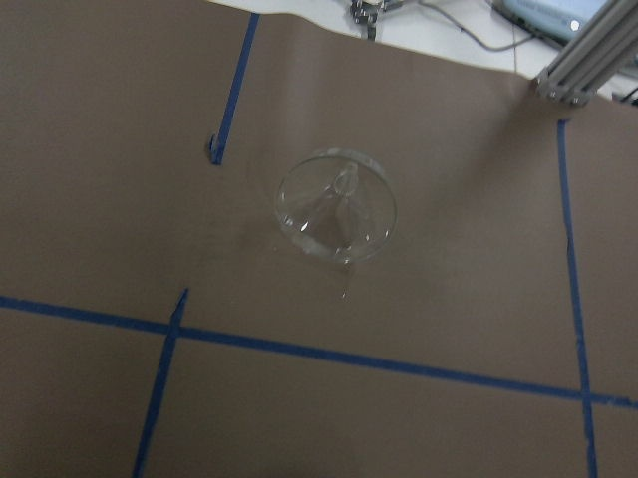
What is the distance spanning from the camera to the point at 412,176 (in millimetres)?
510

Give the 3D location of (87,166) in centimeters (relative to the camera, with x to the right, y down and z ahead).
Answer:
(-22.5, -7.3, 44.8)

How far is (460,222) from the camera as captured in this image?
49.9 cm

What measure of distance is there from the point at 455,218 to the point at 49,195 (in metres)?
0.404

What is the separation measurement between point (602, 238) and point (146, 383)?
1.640 ft

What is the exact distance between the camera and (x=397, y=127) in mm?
530

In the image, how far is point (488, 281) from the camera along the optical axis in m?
0.479

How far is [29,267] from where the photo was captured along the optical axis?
1.327ft

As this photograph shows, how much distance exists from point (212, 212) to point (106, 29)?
9.90 inches

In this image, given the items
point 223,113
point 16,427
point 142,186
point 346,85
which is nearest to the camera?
point 16,427

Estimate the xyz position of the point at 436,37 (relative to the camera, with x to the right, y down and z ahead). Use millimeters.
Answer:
(187, -328, 743)

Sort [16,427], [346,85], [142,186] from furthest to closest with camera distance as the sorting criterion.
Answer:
[346,85], [142,186], [16,427]

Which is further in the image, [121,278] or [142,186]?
[142,186]

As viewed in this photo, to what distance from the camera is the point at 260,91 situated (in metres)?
0.515

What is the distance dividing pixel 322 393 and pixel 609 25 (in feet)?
1.574

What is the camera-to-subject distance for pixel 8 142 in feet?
1.454

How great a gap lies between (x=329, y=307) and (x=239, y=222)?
4.73 inches

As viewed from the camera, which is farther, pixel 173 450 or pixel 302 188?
pixel 302 188

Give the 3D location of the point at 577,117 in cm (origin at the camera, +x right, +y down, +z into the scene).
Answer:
(32.7, -15.8, 58.6)

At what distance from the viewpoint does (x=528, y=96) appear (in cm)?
58.3

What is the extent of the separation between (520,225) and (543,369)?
155 millimetres

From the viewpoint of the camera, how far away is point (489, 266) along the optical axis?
0.485 metres

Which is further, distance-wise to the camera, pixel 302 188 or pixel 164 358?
pixel 302 188
